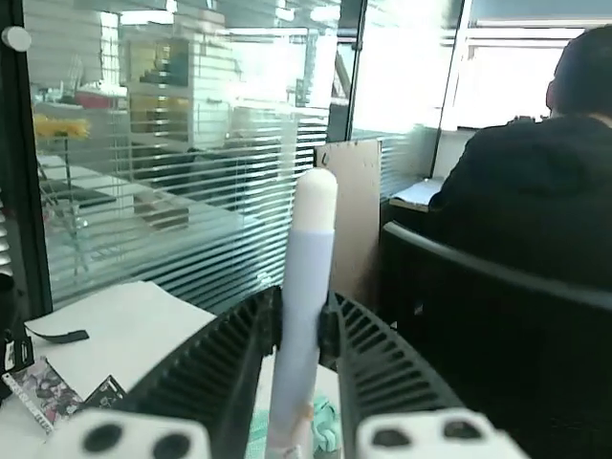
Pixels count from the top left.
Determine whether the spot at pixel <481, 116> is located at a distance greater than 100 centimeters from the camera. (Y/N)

Y

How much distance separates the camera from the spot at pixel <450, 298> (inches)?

The depth is 27.1 inches.

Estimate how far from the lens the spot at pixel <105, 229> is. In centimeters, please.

Estimated at 79.1 centimeters.

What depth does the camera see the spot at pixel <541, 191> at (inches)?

Roughly 28.3 inches.

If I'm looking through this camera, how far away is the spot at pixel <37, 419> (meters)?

About 0.477 meters.

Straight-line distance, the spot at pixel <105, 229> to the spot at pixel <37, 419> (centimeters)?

Best guess: 38.5 centimeters.

